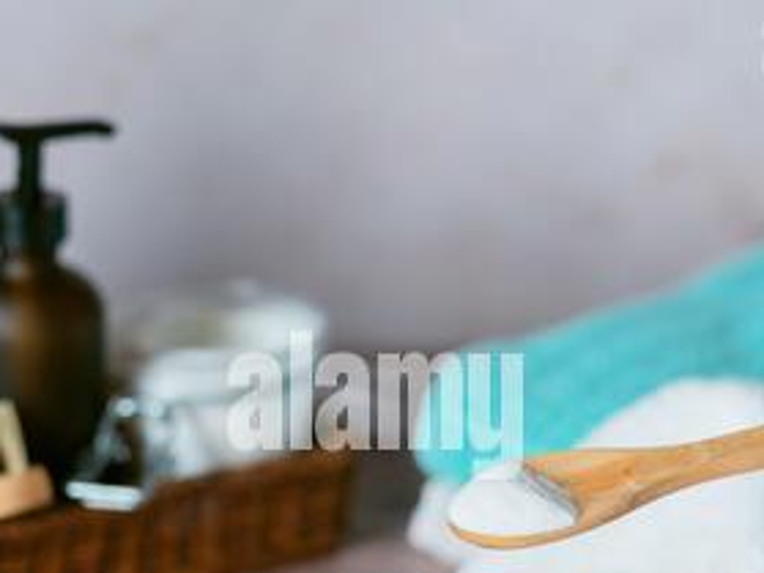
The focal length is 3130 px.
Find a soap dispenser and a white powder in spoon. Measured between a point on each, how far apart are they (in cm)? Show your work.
Soap dispenser: pixel (31, 316), depth ≈ 143.8 cm
White powder in spoon: pixel (510, 505), depth ≈ 116.9 cm
Gap across the image ≈ 22.4 cm
Depth gap = 143.8 − 116.9 = 26.9 cm
Distance = √(gap across the image² + depth gap²) = √(22.4² + 26.9²) = 35.0 cm
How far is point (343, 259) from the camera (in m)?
1.739
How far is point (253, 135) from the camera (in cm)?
169.5
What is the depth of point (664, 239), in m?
1.762
